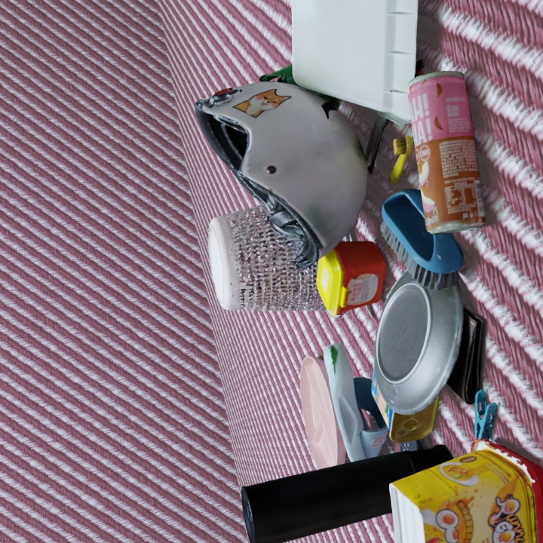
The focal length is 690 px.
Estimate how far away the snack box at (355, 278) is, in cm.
93.8
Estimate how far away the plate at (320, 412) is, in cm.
128.9
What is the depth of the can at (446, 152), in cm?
66.1
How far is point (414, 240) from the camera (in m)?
0.71
